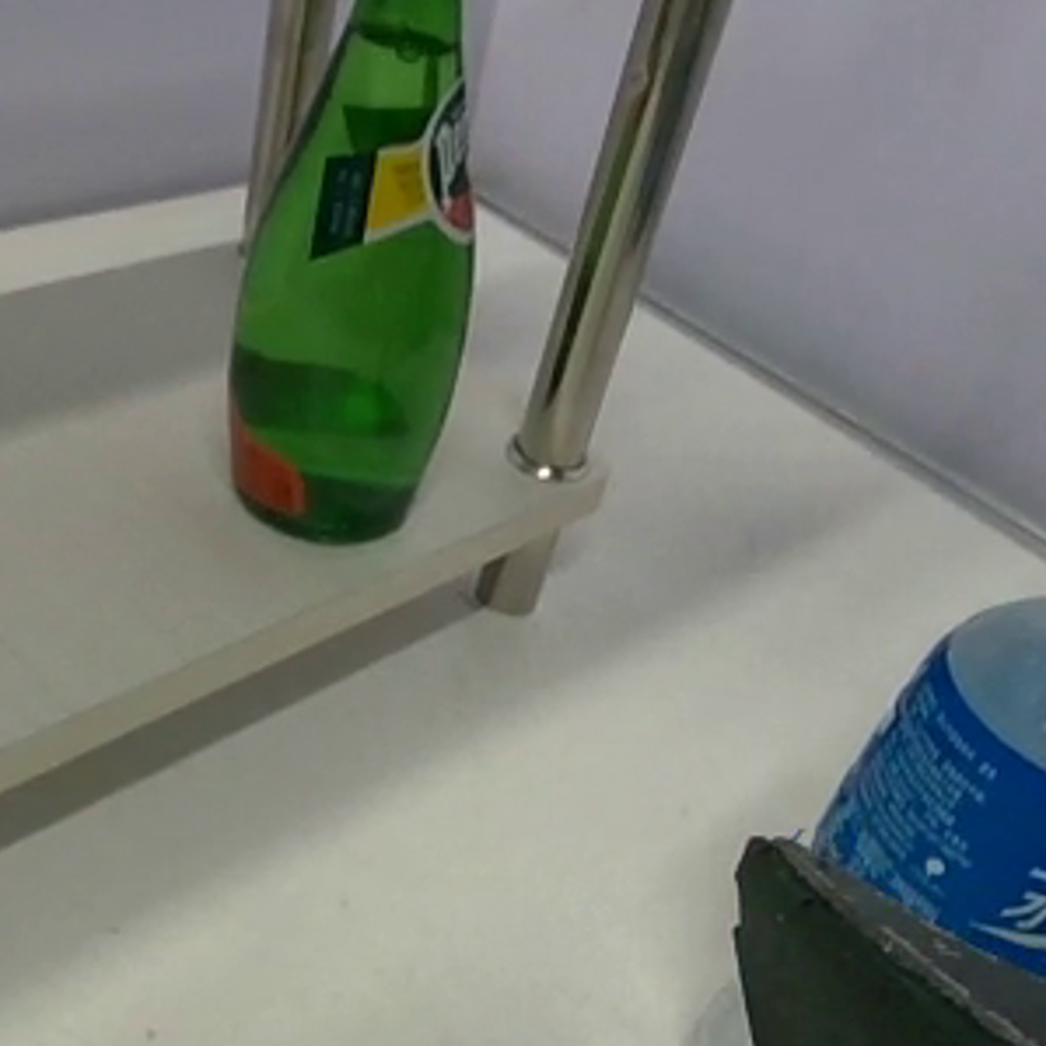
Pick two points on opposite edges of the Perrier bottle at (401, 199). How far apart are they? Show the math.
True span ≈ 5.2 cm
Edge pixels: (280, 180), (469, 211)
Apparent span = sqrt((469 - 280)^2 + (211 - 180)^2) = 192 px
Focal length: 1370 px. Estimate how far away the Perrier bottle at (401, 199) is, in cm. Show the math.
Depth = focal length * true span / apparent span = 1370 * 5.2 / 192 = 37.1 cm
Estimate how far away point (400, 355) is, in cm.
38.4
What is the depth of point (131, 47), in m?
0.673
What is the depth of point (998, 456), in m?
0.711
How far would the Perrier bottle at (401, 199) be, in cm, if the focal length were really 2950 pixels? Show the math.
Depth = focal length * true span / apparent span = 2950 * 5.2 / 192 = 79.9 cm
